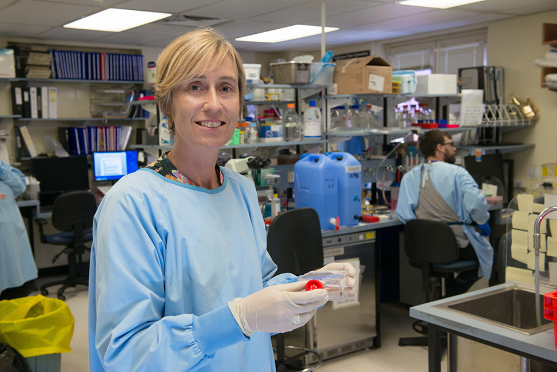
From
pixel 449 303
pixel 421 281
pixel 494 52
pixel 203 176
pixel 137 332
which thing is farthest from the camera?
pixel 494 52

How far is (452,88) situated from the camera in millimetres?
4559

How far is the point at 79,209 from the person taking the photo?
15.1ft

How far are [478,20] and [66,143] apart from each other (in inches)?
186

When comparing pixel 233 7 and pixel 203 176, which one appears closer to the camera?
pixel 203 176

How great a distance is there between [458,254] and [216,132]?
2.70 metres

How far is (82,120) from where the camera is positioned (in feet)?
19.0

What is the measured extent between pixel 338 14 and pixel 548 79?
1.97 meters

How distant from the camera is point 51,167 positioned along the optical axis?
514cm

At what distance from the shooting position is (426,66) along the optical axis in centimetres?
645

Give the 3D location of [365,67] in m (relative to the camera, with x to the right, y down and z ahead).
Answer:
(0.65, -0.88, 3.72)

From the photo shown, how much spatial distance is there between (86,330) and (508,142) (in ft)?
14.5

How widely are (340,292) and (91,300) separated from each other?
55cm

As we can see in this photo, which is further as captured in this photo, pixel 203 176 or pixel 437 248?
pixel 437 248

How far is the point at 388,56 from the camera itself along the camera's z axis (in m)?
6.90

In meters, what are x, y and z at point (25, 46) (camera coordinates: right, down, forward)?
(-2.76, -1.53, 5.48)

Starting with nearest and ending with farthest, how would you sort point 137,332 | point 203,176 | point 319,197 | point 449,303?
point 137,332
point 203,176
point 449,303
point 319,197

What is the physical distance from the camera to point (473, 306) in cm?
205

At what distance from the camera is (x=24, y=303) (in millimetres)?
2580

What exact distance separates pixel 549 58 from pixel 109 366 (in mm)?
4600

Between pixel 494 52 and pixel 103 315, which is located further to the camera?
pixel 494 52

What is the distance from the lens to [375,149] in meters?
4.33

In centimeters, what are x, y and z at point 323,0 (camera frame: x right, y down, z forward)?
(38, -156, 423)
